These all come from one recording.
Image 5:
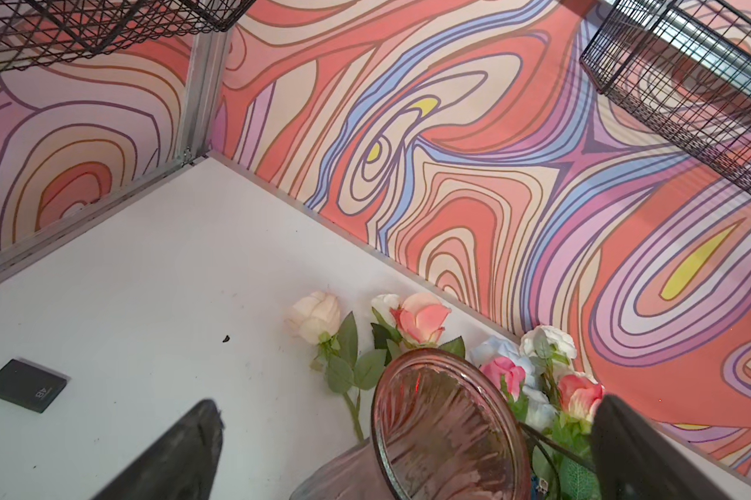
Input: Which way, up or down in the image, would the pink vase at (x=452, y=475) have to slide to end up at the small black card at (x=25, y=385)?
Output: up
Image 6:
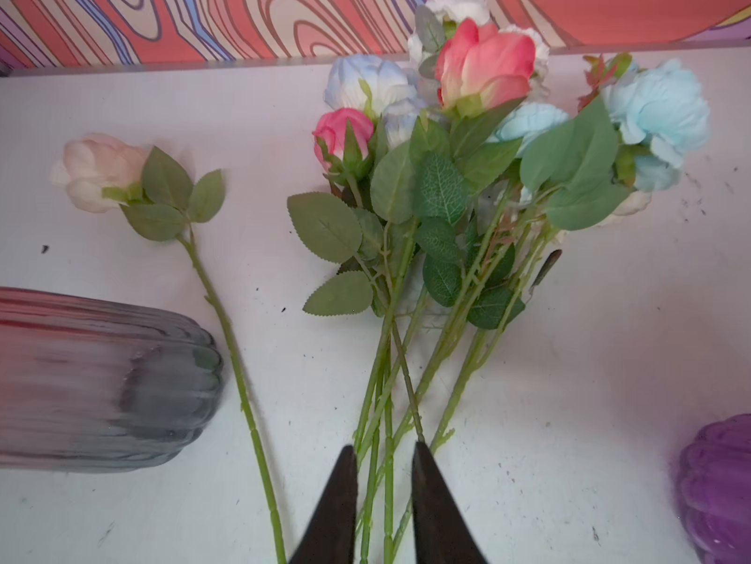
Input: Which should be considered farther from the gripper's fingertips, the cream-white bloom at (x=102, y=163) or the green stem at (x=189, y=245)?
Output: the cream-white bloom
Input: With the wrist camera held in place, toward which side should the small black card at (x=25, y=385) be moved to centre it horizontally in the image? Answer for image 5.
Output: right
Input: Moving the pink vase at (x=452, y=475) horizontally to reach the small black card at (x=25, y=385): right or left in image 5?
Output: left
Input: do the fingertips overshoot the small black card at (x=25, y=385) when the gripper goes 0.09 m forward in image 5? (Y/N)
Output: N
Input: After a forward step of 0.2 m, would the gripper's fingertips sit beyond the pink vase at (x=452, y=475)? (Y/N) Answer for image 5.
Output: Y
